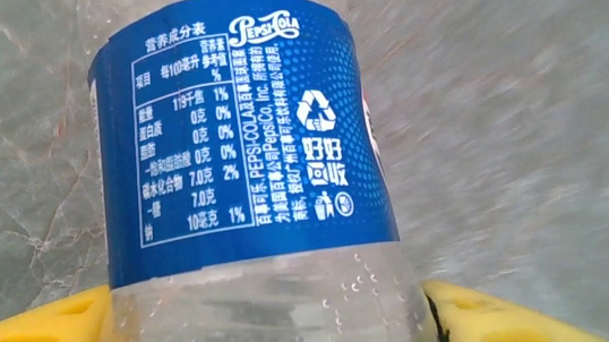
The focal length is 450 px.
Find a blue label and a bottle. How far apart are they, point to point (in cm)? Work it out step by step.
Blue label: at (240, 157), depth ≈ 6.3 cm
Bottle: at (268, 295), depth ≈ 5.7 cm
Gap across the image ≈ 1.8 cm
Depth gap = 6.3 − 5.7 = 0.6 cm
Straight-line distance = √(gap across the image² + depth gap²) = √(1.8² + 0.6²) = 1.9 cm
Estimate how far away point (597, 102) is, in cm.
26.4
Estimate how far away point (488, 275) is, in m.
0.213
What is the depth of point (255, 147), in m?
0.063
